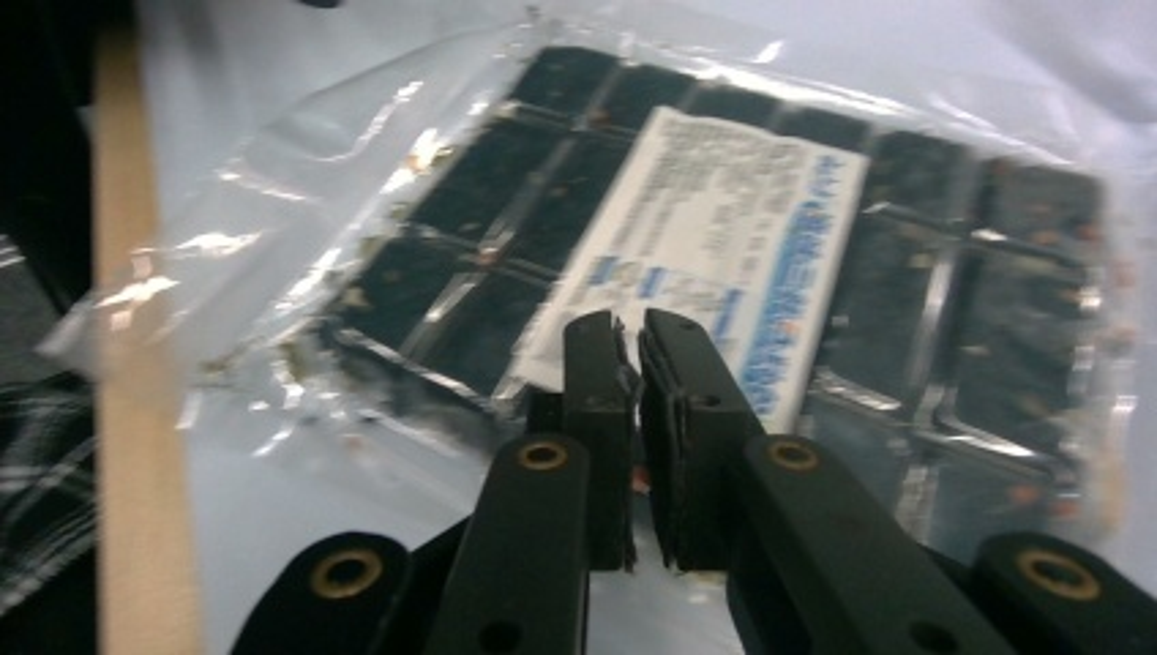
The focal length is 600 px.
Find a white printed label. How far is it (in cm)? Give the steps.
Position in the image: (710, 260)
Edges: (585, 236), (826, 307)
Apparent size = sqrt((826 - 585)**2 + (307 - 236)**2) = 251 px
Physical size ~ 6.1 cm
Depth = focal length * physical size / apparent size = 600 * 6.1 / 251 = 14.6 cm
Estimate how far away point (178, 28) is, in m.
0.241
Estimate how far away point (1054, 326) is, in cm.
13.9
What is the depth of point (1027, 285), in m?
0.144
